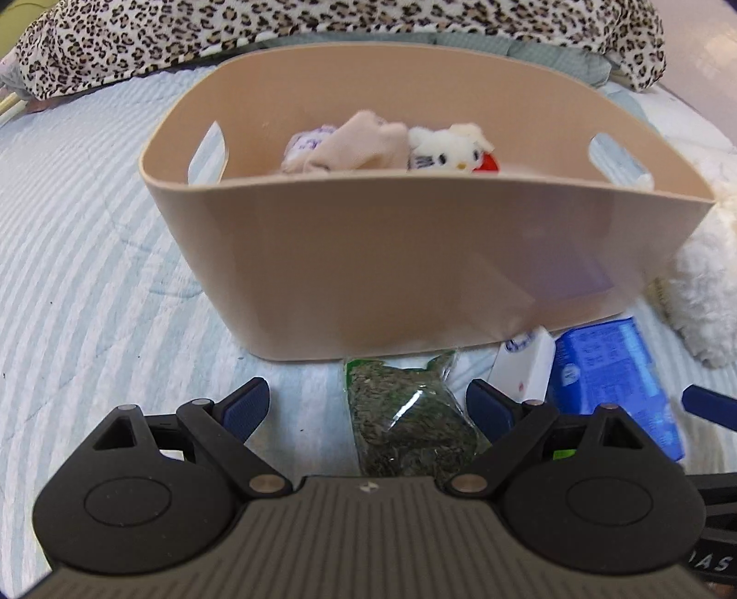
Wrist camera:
What is the distance between the camera and the white box at column 524, row 368, in inches? Roughly 5.9 in.
Does the beige basket at column 414, row 258 fall at a range of less than 9 in from the camera? yes
Quick one: the blue tissue pack at column 612, row 391 nearer the lens than the surface at column 469, row 261? no
Need depth of the surface at column 215, row 347 from the camera. [inches] That's 6.9 in.
Is the camera closer to the surface at column 440, row 61 than to the surface at column 305, row 390? no
Find the difference in distance from the camera, the surface at column 278, row 10 versus the surface at column 228, row 439. [inches] by 12.5 in
How far back from the lens is the surface at column 464, row 100, in inches? Looks like 9.8 in.
